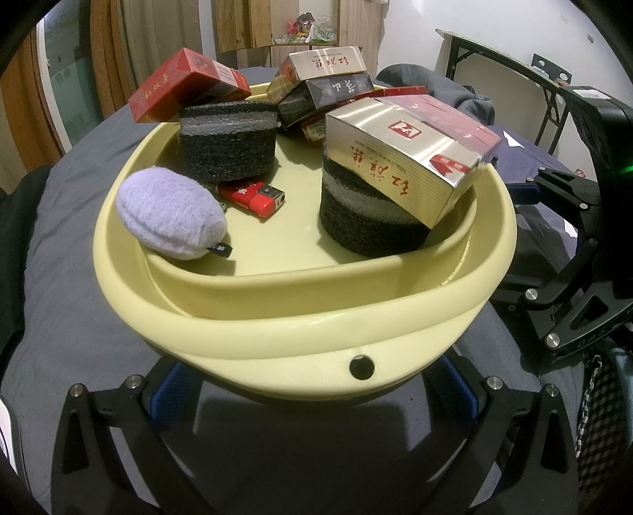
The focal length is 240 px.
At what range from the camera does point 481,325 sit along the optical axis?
4.35 inches

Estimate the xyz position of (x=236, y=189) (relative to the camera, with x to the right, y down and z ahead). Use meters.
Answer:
(-0.051, -0.046, 0.145)

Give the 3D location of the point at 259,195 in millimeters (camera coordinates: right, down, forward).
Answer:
(-35, -40, 141)

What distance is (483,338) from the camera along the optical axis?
0.106 metres

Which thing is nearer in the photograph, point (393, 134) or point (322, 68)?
point (393, 134)

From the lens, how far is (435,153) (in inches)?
2.83

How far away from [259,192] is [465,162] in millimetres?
116

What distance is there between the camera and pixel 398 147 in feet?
0.239

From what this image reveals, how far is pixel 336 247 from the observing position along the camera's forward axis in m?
0.132

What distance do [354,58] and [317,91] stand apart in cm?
4.8

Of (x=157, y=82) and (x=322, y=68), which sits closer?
(x=157, y=82)

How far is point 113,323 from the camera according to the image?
0.325ft

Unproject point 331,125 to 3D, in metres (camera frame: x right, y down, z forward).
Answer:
(0.006, -0.055, 0.087)

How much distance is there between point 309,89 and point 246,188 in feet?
0.247

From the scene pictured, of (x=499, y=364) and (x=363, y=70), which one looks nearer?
(x=499, y=364)

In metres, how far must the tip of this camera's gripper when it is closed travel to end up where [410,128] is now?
0.107

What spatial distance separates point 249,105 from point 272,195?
0.189ft

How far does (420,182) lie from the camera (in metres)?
0.074

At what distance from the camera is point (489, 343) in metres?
0.104

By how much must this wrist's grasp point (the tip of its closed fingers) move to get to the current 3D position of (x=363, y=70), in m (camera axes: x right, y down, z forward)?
(0.035, -0.174, 0.003)

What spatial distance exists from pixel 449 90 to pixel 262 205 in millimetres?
306

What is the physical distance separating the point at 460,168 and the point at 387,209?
0.119ft

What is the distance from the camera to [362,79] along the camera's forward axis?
13.7 cm

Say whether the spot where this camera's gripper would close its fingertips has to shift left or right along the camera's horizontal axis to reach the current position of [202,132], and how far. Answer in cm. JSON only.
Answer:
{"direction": "left", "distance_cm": 6.4}
